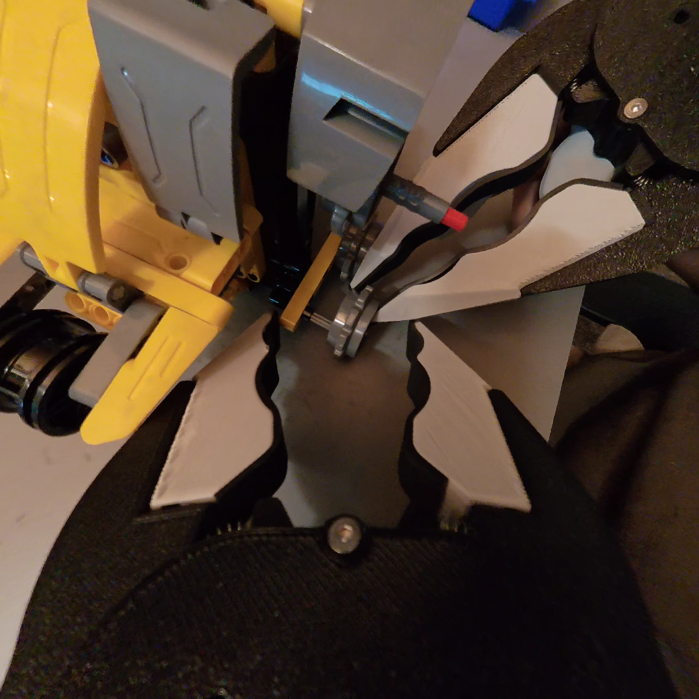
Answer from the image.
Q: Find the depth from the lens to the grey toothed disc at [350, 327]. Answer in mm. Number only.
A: 132
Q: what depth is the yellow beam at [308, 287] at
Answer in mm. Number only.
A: 141
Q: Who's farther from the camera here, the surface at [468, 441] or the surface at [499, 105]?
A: surface at [499, 105]
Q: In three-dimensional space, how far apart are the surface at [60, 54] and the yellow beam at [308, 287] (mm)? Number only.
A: 99
